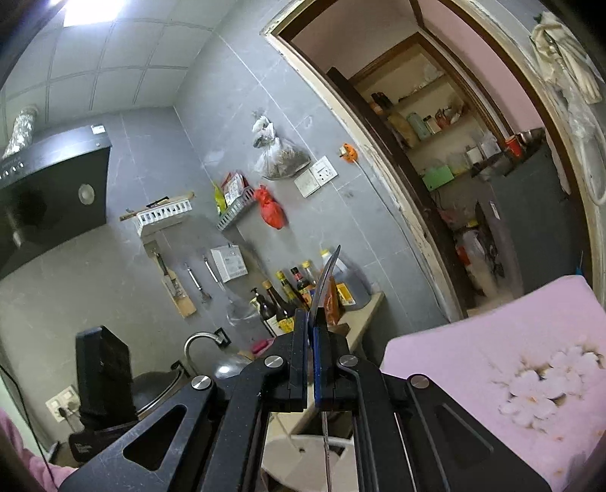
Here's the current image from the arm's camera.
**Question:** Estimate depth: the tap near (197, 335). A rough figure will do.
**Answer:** about 660 mm

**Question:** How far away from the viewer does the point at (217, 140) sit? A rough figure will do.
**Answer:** about 1039 mm

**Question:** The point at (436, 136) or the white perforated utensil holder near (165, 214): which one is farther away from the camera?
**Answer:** the point at (436, 136)

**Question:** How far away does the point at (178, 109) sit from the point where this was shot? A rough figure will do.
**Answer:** about 1128 mm

